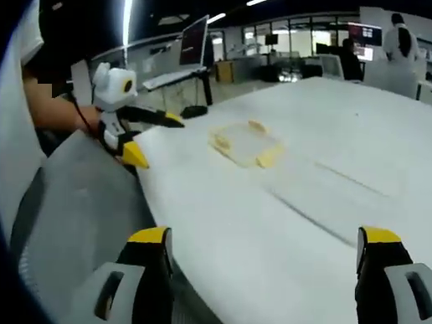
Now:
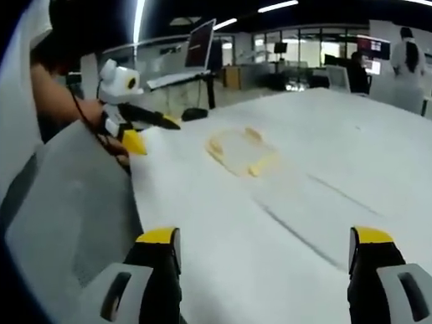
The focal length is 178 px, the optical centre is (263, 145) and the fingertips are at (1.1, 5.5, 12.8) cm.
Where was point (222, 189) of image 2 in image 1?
[233, 182]
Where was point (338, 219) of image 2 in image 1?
[348, 203]
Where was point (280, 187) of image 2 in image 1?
[290, 176]
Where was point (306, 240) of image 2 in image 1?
[319, 223]
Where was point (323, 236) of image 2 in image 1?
[335, 219]
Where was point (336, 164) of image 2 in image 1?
[339, 151]
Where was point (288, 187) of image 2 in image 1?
[297, 176]
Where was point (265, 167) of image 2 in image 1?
[273, 158]
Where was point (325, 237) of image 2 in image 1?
[338, 220]
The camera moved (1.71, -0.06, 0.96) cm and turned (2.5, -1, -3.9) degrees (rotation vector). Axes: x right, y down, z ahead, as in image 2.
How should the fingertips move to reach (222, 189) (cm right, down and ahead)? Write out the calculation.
In image 1: (233, 182)
Lens distortion: too large to triangulate
Depth ~ 27.9 cm
Right of the camera ~ -6.7 cm
Down from the camera ~ 7.3 cm
Offset = (right, down, depth) - fingertips = (-6.7, 7.3, 27.9) - (1.1, 5.5, 12.8) = (-7.8, 1.8, 15.1) cm
Between the fingers? no
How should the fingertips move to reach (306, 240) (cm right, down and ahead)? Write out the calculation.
In image 1: (319, 223)
Lens distortion: too large to triangulate
Depth ~ 19.3 cm
Right of the camera ~ 5.3 cm
Down from the camera ~ 11.8 cm
Offset = (right, down, depth) - fingertips = (5.3, 11.8, 19.3) - (1.1, 5.5, 12.8) = (4.2, 6.3, 6.5) cm
Between the fingers? no
